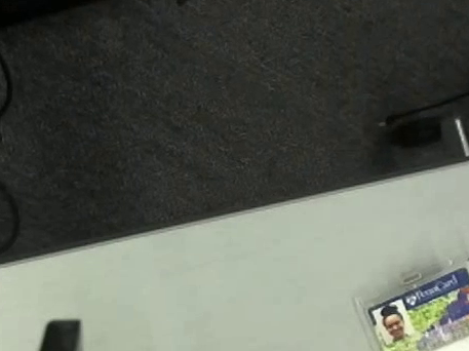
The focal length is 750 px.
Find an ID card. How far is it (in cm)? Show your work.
Pixel: (429, 314)
Endpoints: (412, 286), (438, 348)
Apparent size = sqrt((438 - 412)^2 + (348 - 286)^2) = 67 px
Actual size ≈ 5.7 cm
Distance from the camera = focal length * actual size / apparent size = 750 * 5.7 / 67 = 63.8 cm
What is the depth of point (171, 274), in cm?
58.5
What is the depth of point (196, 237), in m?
0.582
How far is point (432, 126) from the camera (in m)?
1.251
